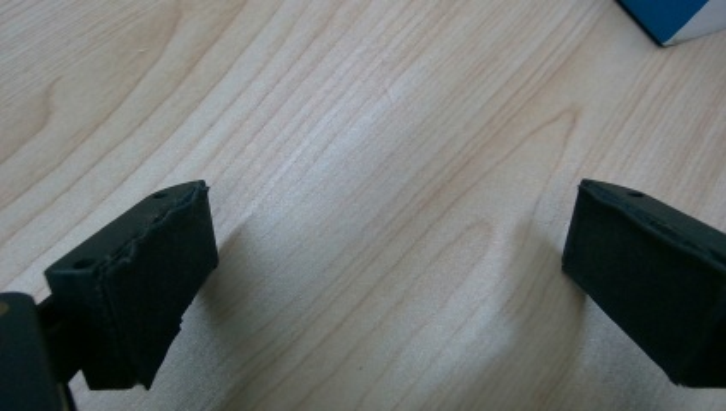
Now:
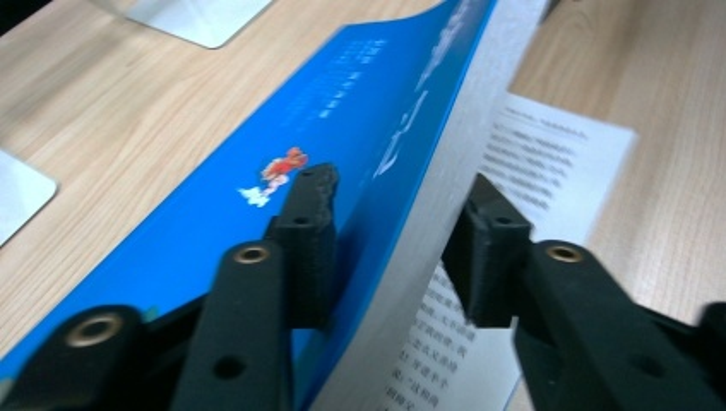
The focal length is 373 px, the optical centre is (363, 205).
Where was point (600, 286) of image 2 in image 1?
on the gripper
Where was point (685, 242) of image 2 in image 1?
out of view
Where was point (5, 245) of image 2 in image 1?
out of view
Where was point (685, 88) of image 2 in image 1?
out of view
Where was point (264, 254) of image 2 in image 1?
on the gripper
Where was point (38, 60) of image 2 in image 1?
out of view
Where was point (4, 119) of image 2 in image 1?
out of view
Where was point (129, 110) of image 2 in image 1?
out of view
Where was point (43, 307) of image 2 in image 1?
out of view
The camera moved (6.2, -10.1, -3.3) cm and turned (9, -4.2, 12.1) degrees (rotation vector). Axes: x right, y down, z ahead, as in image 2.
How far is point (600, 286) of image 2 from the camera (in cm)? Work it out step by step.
In image 1: it moves with the camera, so can't triangulate
Depth ≈ 6.1 cm
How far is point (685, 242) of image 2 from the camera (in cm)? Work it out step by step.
In image 1: out of view, so can't triangulate
Depth ≈ 15.8 cm
